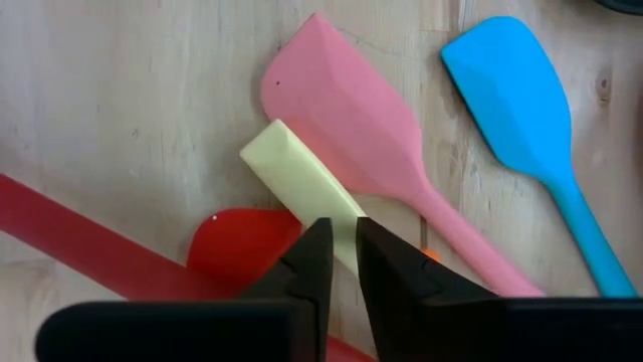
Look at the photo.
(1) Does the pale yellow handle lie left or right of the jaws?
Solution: left
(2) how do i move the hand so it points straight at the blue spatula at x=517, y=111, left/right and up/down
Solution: 0.065 metres to the right; 0.037 metres up
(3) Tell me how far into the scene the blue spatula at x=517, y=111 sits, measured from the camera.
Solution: 0.123 metres
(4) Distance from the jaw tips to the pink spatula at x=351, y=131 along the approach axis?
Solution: 0.014 metres
